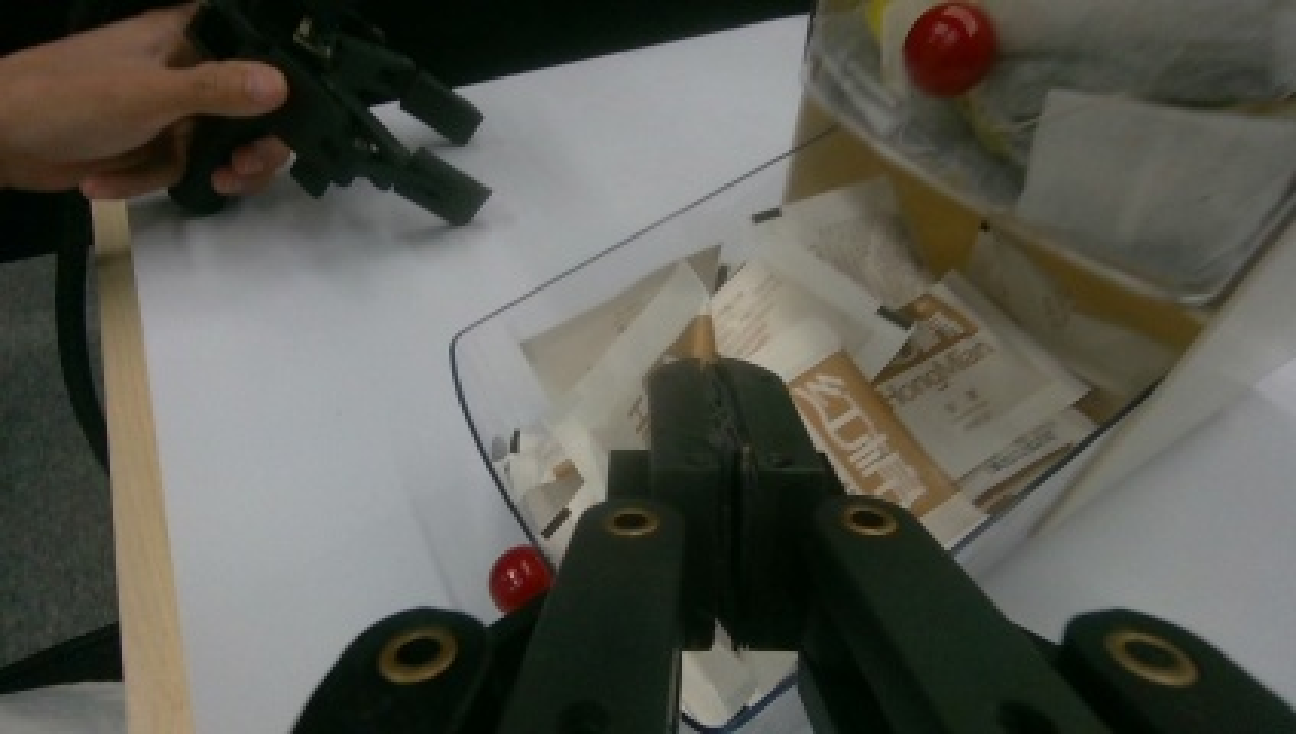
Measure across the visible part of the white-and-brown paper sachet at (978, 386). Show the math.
Physical size ≈ 4.5 cm
Edge pixels: (911, 307), (1022, 437)
Size in the image = √((1022 - 911)² + (437 - 307)²) = 171 px
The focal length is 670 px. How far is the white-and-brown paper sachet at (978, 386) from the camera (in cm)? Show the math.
Distance from the camera = focal length · physical size / size in the image = 670 · 4.5 / 171 = 17.6 cm
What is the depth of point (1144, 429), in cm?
15.7
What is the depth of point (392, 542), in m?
0.20
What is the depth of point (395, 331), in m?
0.26
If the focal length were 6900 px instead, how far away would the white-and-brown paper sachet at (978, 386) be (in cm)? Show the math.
Distance from the camera = focal length · physical size / size in the image = 6900 · 4.5 / 171 = 181.6 cm
